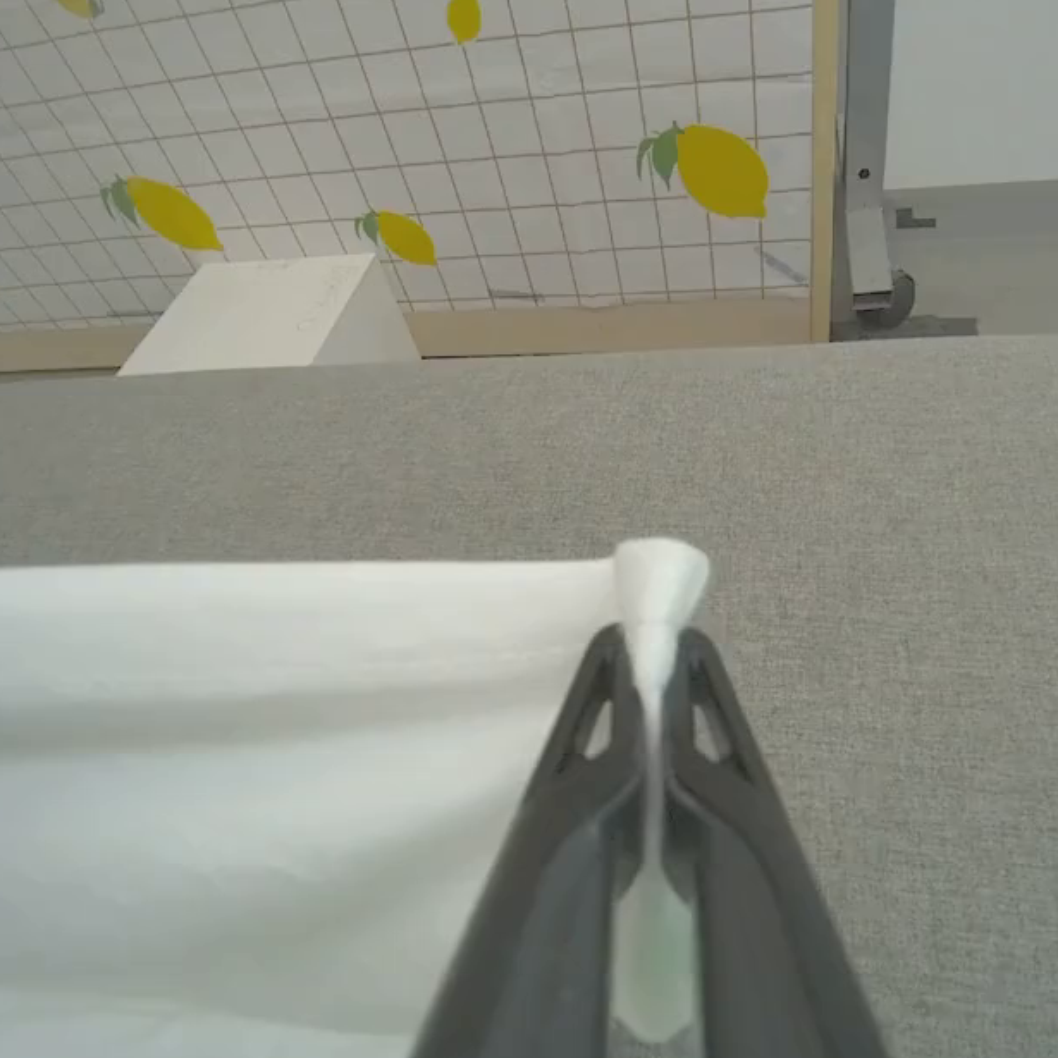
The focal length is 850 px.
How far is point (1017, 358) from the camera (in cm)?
35.9
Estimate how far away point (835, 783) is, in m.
0.24
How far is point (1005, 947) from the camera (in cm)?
20.7
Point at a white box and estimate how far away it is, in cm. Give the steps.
Position in the image: (267, 313)
Edge pixels: (159, 319), (400, 307)
Span in pixels = √((400 - 159)² + (319 - 307)²) = 241 px
Real span ≈ 25.4 cm
Depth = focal length × real span / span in pixels = 850 × 25.4 / 241 = 89.6 cm
